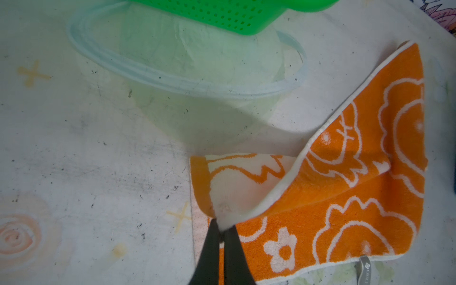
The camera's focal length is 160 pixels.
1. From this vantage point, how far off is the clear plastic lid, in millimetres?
159 mm
